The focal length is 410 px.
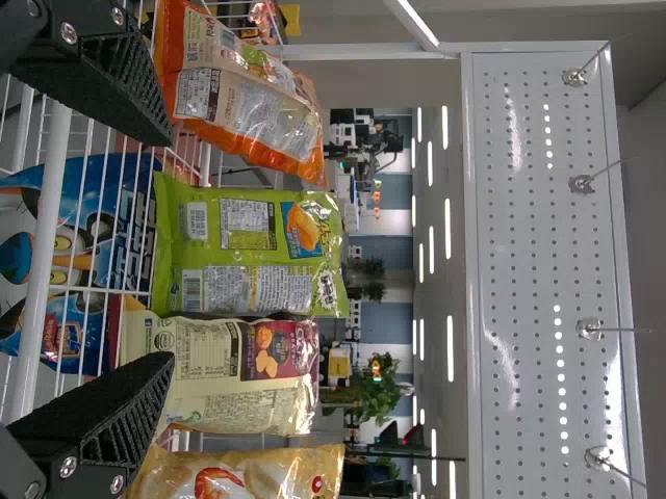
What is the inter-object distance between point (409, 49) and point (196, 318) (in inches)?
17.01

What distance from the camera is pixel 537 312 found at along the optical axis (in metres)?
0.473

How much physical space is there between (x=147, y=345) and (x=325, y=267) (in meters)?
0.217

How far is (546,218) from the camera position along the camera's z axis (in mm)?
489

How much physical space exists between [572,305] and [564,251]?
6.4cm

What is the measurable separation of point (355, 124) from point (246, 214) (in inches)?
267.08

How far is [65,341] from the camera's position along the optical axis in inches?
17.20

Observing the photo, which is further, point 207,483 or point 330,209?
point 330,209

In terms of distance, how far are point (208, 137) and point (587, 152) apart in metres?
0.449

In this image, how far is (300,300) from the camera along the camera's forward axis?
0.485 metres

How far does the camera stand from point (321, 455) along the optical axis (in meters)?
0.476

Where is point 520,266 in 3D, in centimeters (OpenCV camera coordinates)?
(21.6, 2.3, 48.3)

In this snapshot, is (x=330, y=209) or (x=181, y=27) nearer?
(x=181, y=27)

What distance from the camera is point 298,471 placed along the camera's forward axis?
45.1cm

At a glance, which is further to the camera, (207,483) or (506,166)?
(506,166)

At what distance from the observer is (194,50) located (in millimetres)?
414

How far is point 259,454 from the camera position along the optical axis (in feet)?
1.454

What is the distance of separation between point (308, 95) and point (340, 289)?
248 millimetres

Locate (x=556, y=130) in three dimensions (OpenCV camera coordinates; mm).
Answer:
(272, -146, 507)

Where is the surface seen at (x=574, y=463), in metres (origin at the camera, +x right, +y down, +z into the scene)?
(0.261, 0.239, 0.447)

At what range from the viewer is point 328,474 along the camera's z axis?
18.44 inches
